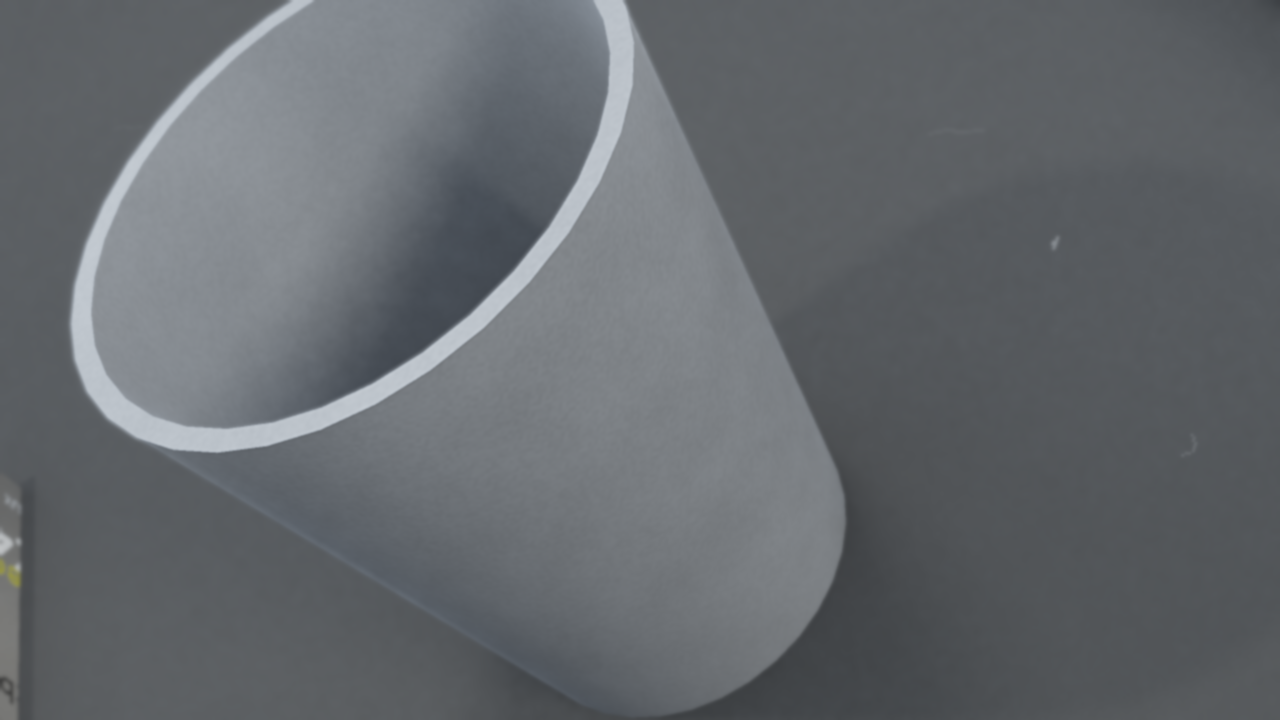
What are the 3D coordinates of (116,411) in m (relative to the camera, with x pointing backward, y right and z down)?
(-0.215, -0.061, 0.006)

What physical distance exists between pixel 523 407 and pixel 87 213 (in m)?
0.250

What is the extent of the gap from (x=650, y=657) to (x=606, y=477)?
43 millimetres

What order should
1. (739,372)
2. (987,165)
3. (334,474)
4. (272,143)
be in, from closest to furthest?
(334,474) < (739,372) < (272,143) < (987,165)

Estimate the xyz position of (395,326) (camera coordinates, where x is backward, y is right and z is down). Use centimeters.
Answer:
(-27.4, -3.6, -0.5)

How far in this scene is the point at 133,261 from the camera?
0.789 ft

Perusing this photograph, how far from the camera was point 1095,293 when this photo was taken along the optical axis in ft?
0.912

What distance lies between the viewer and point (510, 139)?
0.262m

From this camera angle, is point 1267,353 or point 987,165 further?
point 987,165

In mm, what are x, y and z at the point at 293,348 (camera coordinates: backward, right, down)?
(-261, -49, -2)

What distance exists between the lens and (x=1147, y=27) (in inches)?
11.98

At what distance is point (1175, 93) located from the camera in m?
0.293

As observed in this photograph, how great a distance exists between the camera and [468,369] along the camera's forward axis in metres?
0.196

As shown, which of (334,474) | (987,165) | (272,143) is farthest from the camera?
(987,165)

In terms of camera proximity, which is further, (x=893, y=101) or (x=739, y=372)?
(x=893, y=101)

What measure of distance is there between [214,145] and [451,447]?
7.1 centimetres

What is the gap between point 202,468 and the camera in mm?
210

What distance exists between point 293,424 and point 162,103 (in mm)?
259

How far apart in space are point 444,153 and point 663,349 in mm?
63

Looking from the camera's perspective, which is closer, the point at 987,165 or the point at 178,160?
the point at 178,160

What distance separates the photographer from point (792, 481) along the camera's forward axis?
0.830 feet

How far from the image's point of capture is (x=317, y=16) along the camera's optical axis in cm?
24.9

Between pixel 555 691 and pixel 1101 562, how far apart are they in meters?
0.085
